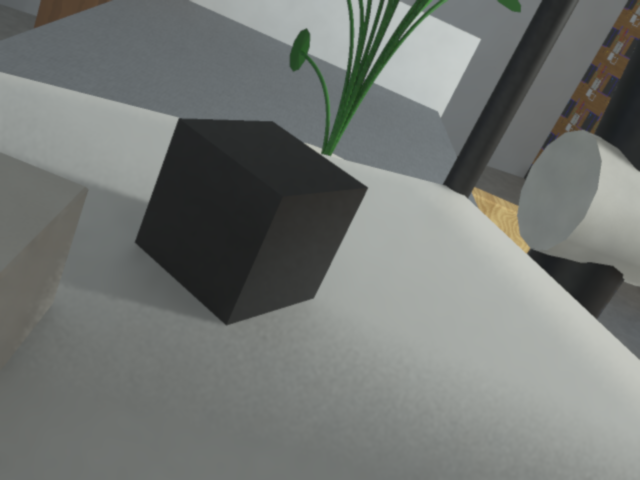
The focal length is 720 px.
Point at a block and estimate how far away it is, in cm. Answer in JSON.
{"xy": [246, 216], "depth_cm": 21.3}
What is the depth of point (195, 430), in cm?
17.8
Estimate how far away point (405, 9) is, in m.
1.532
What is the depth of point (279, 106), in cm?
111.9
